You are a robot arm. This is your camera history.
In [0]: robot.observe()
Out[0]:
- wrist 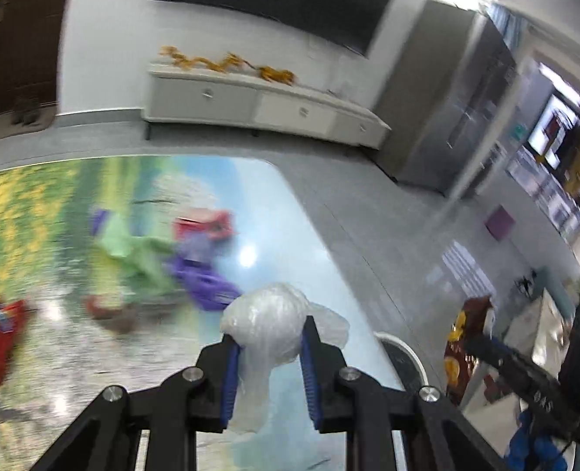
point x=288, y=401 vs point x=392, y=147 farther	point x=392, y=147
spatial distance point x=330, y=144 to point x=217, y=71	1.16 m
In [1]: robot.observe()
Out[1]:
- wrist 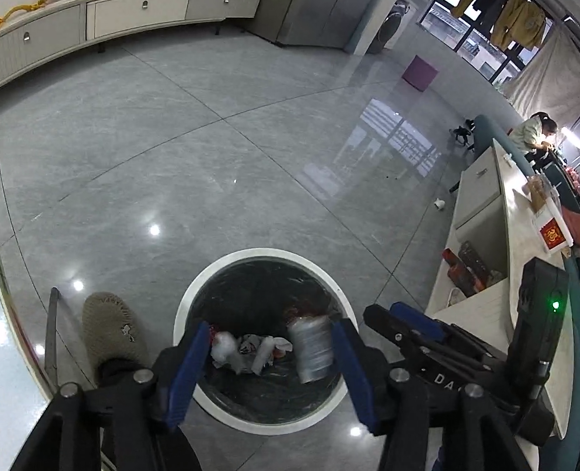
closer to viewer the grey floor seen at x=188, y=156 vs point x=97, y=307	point x=97, y=307
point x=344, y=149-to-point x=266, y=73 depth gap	0.16 m
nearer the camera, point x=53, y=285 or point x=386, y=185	point x=53, y=285
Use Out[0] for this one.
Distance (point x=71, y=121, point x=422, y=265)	2.31 m
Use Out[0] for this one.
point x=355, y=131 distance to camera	1.94 m
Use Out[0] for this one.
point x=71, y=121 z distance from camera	1.16 m
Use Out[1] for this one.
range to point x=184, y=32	1.30 m
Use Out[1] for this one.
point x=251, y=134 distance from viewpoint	0.92 m
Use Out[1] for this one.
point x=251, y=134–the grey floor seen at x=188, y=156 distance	0.26 m
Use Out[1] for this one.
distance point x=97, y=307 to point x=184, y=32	1.79 m
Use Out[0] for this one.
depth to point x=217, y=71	1.32 m
